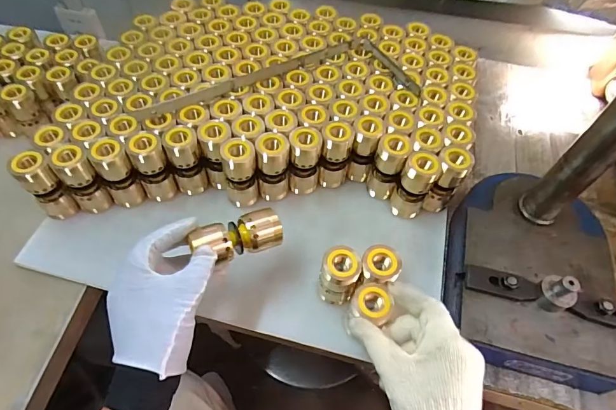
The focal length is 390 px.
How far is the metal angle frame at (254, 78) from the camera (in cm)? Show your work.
Edge pixels: (128, 113), (419, 86)
True span ≈ 39.1 cm
Apparent span = √((419 − 128)² + (113 − 86)²) = 292 px
Distance from the camera = focal length × true span ÷ apparent span = 390 × 39.1 ÷ 292 = 52.2 cm
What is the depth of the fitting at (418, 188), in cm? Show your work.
Edge pixels: (431, 153), (399, 217)
True span ≈ 9.1 cm
Apparent span = √((431 − 399)² + (217 − 153)²) = 72 px
Distance from the camera = focal length × true span ÷ apparent span = 390 × 9.1 ÷ 72 = 49.3 cm
